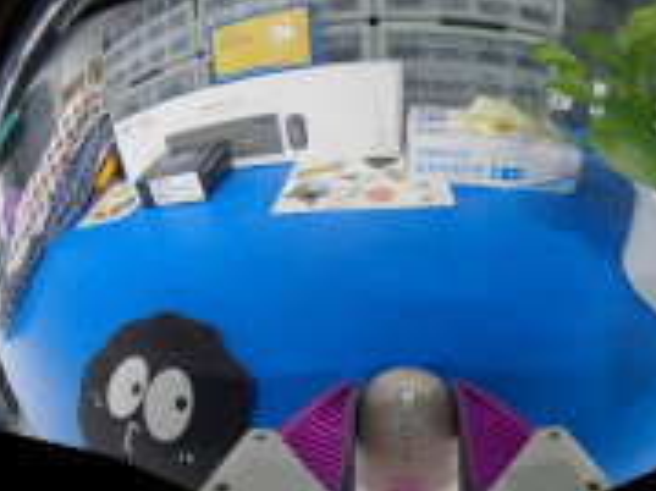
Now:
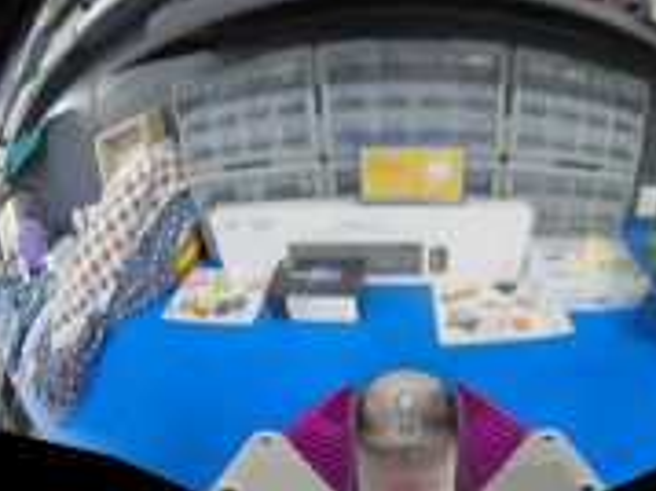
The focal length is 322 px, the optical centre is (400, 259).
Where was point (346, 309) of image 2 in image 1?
[192, 186]
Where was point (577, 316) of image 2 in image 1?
[467, 192]
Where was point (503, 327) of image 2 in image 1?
[356, 197]
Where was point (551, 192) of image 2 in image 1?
[441, 56]
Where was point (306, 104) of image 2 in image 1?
[186, 12]
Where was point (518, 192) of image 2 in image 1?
[396, 55]
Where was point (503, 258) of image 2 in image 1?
[373, 123]
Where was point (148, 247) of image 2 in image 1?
[74, 167]
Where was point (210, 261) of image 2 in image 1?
[124, 177]
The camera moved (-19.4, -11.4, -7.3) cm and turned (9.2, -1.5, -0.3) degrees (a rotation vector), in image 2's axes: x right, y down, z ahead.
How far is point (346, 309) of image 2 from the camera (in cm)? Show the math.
Match in image 1: (192, 186)
Lens distortion: too large to triangulate
Depth ~ 45.4 cm
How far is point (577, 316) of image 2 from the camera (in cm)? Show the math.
Match in image 1: (467, 192)
Lens distortion: too large to triangulate
Depth ~ 45.9 cm
